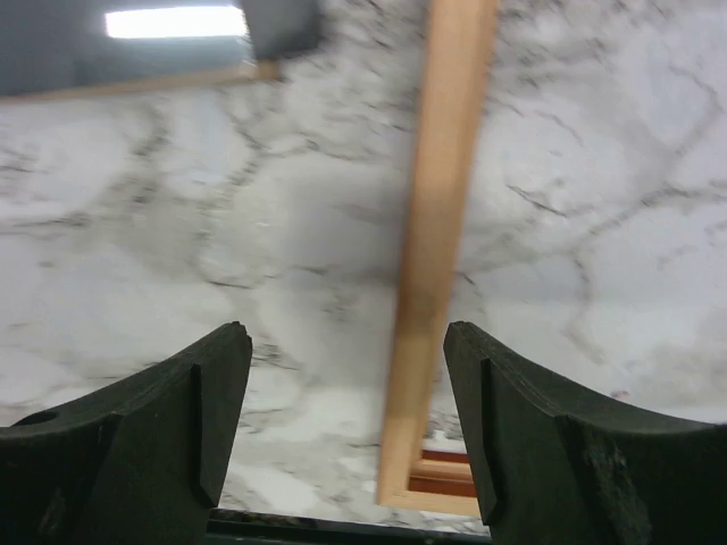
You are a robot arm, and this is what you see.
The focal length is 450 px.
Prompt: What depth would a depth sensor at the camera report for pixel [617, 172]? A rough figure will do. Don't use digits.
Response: One hundred fifty-five millimetres

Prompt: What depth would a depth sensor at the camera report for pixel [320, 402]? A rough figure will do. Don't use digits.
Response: Two hundred twelve millimetres

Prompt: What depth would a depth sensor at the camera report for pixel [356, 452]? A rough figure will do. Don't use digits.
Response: Two hundred twenty-five millimetres

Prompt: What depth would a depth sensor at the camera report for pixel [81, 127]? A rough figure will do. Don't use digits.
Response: One hundred sixty-two millimetres

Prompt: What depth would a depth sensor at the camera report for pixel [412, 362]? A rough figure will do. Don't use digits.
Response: One hundred seventy-seven millimetres

